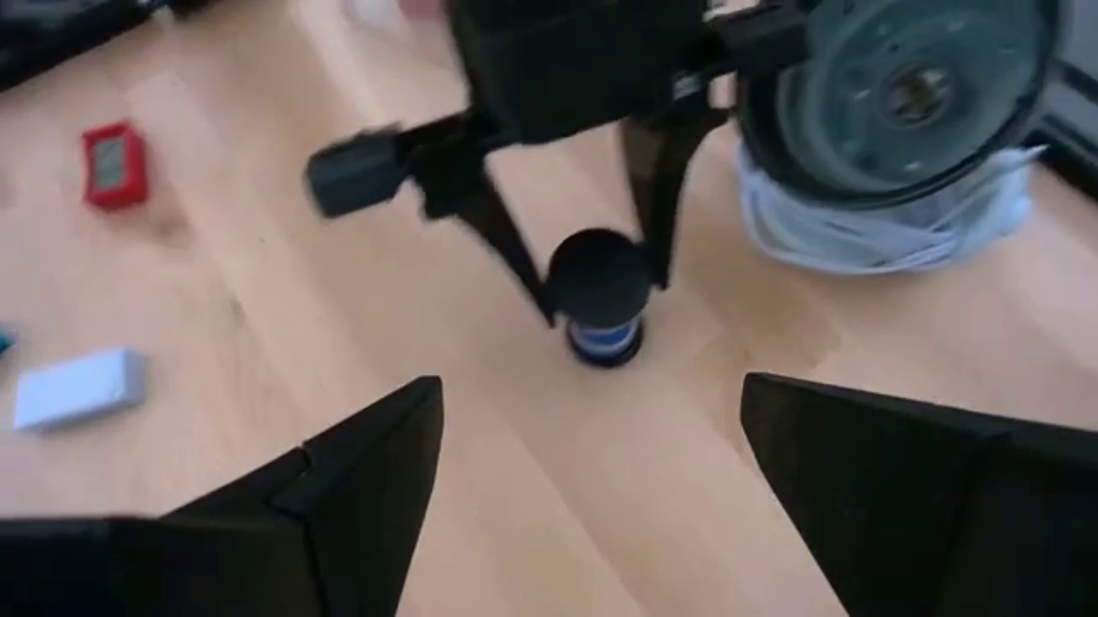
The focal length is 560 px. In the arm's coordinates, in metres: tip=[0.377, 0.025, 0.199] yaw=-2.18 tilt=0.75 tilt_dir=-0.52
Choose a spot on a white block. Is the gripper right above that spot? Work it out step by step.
White block: at (74, 391)
Going straight down, the gripper lands at: (599, 488)
Gap right in the image: about -0.306 m
Gap up in the image: about 0.052 m
Image right, in the arm's axes = (cos(yaw), sin(yaw)) = (cos(-2.18), sin(-2.18)) = (-0.572, -0.820)
Image up, in the arm's axes = (-sin(yaw), cos(yaw)) = (0.820, -0.572)
Move = gap right * image right + gap up * image up = -0.306 * (-0.572, -0.820) + 0.052 * (0.820, -0.572) = (0.218, 0.221) m
New position = tip + move = (0.377, 0.025) + (0.218, 0.221) = (0.595, 0.246) m
Length of the move = sqrt(0.218^2 + 0.221^2) = 0.310 m
Lined up (within 0.02 m)? 0.310 >= 0.02, so no
